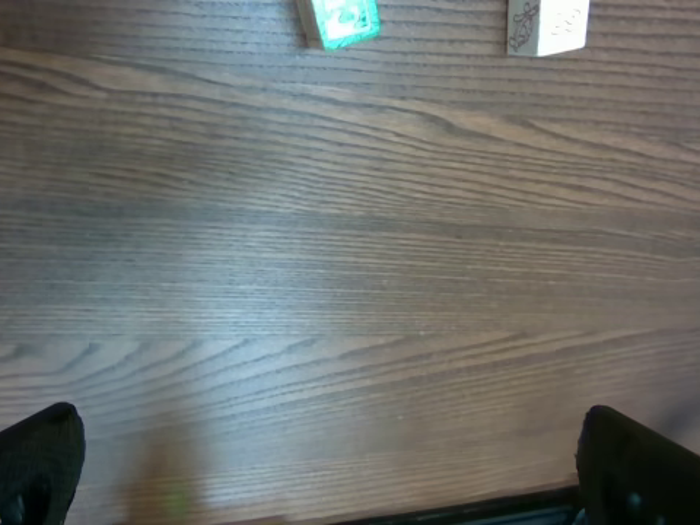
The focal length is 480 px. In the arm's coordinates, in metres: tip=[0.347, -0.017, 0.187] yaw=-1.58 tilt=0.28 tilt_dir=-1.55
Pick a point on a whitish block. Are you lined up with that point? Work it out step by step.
Whitish block: pixel (547, 22)
Going straight down, the gripper lands at: (226, 176)
Offset right in the image ≈ 0.168 m
Offset up in the image ≈ 0.080 m
Image right, in the arm's axes = (cos(yaw), sin(yaw)) = (cos(-1.58), sin(-1.58)) = (-0.009, -1.000)
Image up, in the arm's axes = (-sin(yaw), cos(yaw)) = (1.000, -0.009)
Move = offset right × image right + offset up × image up = 0.168 × (-0.009, -1.000) + 0.080 × (1.000, -0.009) = (0.078, -0.169) m
Target = tip + move = (0.347, -0.017) + (0.078, -0.169) = (0.425, -0.186) m
Length of the move = √(0.078² + (-0.169)²) = 0.186 m
Lined up (within 0.02 m)? 0.186 ≥ 0.02, so no
